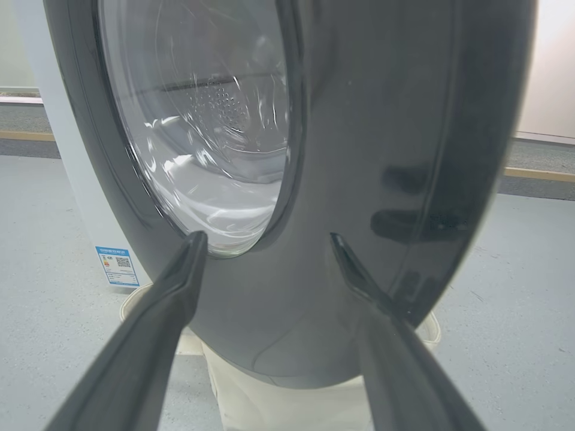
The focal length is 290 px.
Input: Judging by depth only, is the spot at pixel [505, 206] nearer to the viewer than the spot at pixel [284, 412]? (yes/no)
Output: No
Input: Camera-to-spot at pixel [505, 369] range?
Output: About 594 mm
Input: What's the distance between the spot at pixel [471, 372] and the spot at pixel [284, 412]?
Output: About 426 mm
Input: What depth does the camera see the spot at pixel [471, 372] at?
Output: About 581 mm
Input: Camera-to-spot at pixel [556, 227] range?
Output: About 1040 mm
